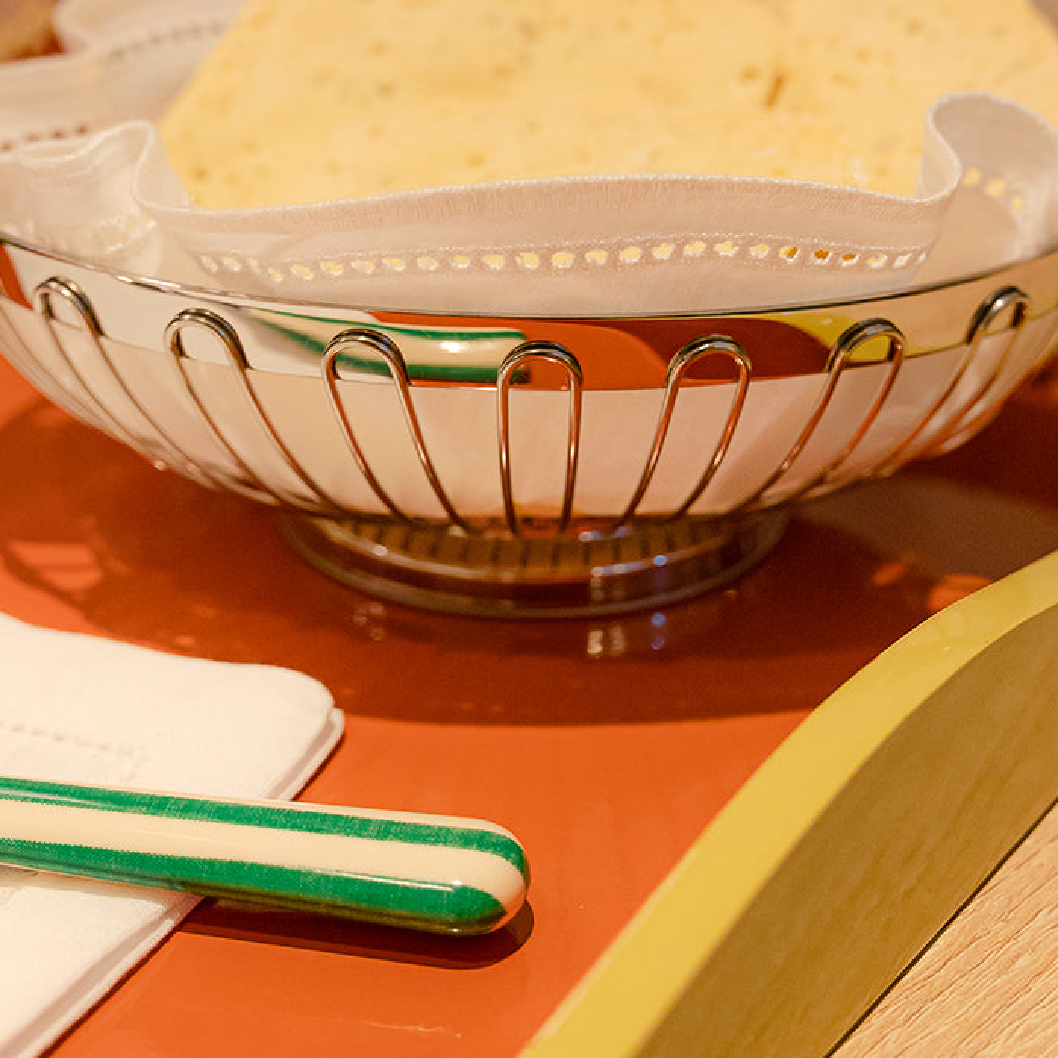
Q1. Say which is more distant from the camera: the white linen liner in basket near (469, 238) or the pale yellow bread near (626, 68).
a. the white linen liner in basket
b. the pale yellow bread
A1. b

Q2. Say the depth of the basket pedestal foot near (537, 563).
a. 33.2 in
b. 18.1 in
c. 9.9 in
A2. b

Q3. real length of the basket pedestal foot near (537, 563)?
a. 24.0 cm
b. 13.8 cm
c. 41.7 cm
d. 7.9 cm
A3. d

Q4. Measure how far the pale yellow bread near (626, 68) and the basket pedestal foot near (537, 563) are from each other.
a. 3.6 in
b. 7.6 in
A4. a

